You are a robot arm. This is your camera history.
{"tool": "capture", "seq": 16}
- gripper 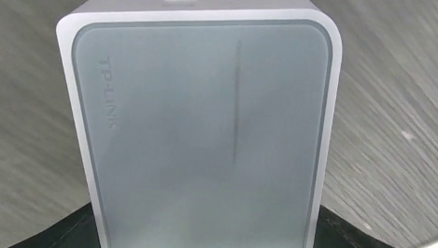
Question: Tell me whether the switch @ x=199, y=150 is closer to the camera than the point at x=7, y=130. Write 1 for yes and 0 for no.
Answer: 1

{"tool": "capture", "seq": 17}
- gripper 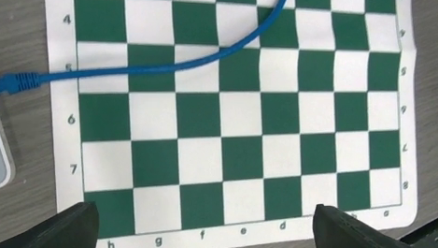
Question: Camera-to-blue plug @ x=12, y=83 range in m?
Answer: 0.275

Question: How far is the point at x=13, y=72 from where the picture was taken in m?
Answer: 0.290

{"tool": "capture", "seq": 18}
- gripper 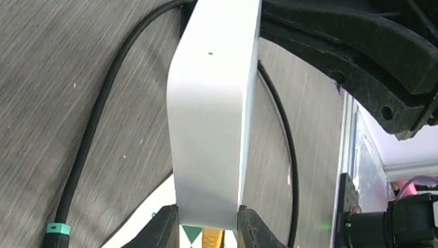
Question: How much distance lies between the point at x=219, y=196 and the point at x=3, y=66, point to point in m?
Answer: 0.151

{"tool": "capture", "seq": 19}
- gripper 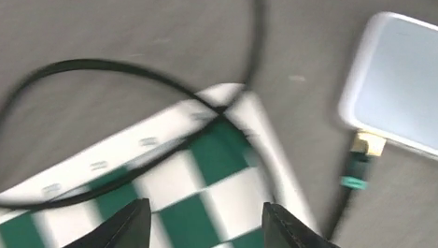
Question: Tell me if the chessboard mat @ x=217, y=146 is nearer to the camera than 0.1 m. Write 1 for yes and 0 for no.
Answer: 0

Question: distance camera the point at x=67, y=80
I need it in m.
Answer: 0.281

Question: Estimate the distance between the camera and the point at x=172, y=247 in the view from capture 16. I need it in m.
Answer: 0.126

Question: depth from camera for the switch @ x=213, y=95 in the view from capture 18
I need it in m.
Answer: 0.113

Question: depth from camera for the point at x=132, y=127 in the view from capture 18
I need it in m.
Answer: 0.290

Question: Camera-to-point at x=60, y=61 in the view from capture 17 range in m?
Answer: 0.299

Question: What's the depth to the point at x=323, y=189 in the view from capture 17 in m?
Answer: 0.366

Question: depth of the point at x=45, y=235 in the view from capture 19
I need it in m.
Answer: 0.271

